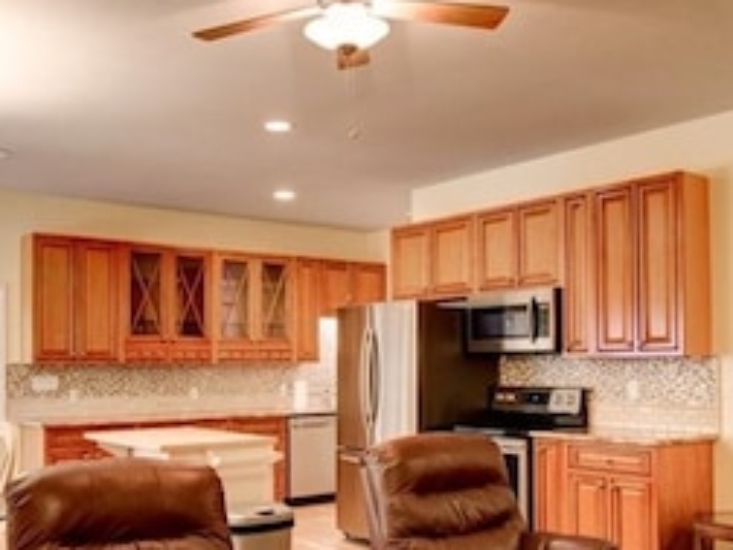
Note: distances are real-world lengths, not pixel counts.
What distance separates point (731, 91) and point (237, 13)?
277 cm

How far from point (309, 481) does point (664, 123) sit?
15.1 feet

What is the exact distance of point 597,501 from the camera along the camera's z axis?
503 cm

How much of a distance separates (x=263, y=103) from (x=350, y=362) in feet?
8.51

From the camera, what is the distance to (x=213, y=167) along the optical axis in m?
6.30

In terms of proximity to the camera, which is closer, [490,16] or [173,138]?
[490,16]

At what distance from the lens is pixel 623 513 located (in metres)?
4.89

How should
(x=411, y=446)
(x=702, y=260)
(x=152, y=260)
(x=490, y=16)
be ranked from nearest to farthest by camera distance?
(x=490, y=16), (x=411, y=446), (x=702, y=260), (x=152, y=260)

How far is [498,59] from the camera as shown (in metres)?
4.19

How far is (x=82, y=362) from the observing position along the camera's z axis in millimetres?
7108

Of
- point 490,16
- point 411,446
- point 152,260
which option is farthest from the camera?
point 152,260

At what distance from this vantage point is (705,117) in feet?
17.3

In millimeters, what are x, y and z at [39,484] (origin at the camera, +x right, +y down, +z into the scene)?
(-1047, 674, 2656)

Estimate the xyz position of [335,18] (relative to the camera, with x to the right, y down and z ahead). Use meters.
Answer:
(-0.10, -0.83, 2.88)

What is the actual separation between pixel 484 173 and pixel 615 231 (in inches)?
56.8

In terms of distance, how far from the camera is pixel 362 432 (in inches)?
256

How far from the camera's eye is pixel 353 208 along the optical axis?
807 cm

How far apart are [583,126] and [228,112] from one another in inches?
85.1

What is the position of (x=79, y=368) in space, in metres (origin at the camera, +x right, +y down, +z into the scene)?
(-2.48, 0.82, 7.29)

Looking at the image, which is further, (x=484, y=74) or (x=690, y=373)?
(x=690, y=373)

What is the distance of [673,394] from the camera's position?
5.35m

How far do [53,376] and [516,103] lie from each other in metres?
4.52

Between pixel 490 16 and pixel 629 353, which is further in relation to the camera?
pixel 629 353
